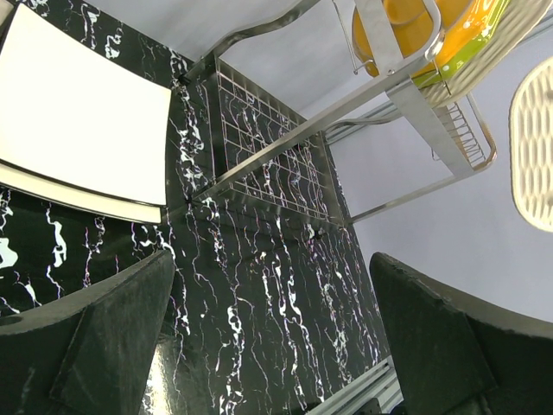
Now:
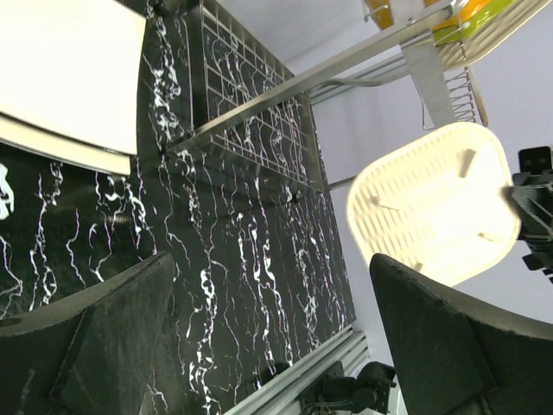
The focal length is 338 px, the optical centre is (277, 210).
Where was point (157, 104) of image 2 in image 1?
[183, 159]
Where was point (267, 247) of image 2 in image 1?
[291, 283]
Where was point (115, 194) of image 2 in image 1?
[148, 241]
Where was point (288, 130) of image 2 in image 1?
[305, 171]
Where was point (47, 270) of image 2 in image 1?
hidden
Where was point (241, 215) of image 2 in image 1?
[264, 254]
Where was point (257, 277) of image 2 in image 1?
[282, 312]
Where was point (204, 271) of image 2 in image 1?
[230, 307]
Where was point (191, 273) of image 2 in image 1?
[218, 310]
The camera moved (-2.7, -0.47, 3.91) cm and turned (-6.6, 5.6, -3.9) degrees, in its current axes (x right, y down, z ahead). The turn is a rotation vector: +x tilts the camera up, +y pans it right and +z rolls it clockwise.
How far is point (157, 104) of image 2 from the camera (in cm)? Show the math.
In image 1: (183, 159)
Lens distortion: small
With the camera's turn undone = (183, 159) rotated by (6.6, -5.6, 3.9) degrees = (149, 108)
Disparity in x = 149 - 157 = -8 px, too small to triangulate
Depth ≈ 50.4 cm
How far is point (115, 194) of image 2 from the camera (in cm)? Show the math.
In image 1: (148, 241)
Lens distortion: small
With the camera's turn undone = (148, 241) rotated by (6.6, -5.6, 3.9) degrees = (108, 192)
Disparity in x = 108 - 115 = -7 px, too small to triangulate
Depth ≈ 40.8 cm
